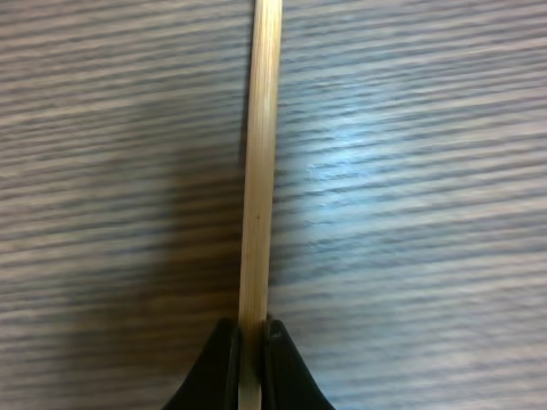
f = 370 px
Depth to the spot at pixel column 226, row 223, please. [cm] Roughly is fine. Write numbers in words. ten centimetres
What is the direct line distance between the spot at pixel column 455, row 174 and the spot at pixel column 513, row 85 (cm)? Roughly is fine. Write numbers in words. three centimetres
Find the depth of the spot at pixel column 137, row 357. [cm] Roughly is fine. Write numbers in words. ten centimetres
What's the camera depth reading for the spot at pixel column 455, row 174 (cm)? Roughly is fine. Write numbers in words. ten centimetres
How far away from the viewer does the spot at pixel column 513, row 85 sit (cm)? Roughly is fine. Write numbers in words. ten centimetres
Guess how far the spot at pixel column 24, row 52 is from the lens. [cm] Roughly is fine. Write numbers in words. ten centimetres
